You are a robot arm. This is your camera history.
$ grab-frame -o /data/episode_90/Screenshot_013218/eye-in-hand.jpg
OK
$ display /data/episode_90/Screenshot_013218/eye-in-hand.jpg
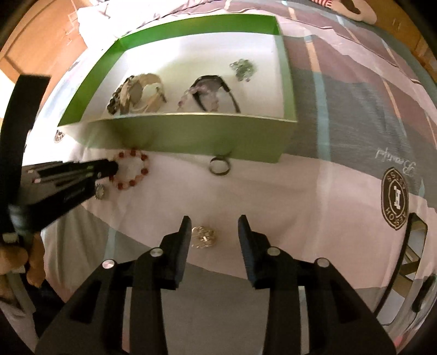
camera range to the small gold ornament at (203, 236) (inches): 5.9
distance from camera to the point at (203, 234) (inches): 6.0
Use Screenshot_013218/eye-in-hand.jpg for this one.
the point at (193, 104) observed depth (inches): 7.4
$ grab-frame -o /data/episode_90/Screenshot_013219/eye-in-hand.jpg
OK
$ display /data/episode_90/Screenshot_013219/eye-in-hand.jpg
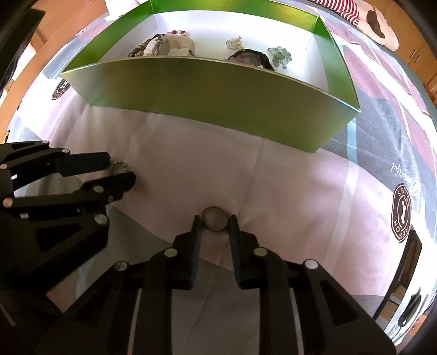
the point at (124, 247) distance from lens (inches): 4.8
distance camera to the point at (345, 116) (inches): 3.1
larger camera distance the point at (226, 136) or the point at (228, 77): point at (226, 136)
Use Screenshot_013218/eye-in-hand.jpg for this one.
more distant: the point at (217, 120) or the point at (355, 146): point at (355, 146)
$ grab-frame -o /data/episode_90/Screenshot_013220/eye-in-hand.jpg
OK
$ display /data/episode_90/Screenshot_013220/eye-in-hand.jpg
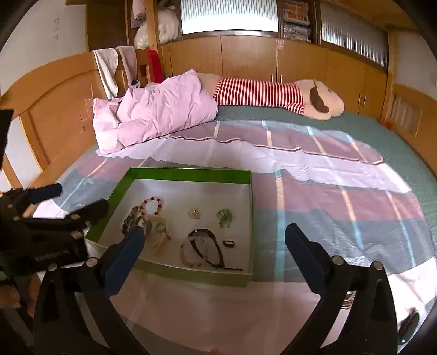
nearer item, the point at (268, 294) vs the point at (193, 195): point at (268, 294)
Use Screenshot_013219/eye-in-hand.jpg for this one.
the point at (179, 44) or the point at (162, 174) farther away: point at (179, 44)
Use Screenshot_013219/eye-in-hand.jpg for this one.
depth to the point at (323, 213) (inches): 4.9
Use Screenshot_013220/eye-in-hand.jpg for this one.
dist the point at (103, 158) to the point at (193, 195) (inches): 17.8
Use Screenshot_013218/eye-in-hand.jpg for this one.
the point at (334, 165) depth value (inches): 5.8
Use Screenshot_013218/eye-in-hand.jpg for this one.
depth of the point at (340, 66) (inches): 7.3
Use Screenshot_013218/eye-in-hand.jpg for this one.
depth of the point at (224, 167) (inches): 6.5
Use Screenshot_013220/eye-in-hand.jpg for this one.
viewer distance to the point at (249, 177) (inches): 13.2
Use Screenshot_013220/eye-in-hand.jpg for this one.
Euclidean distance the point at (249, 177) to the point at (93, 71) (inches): 31.9
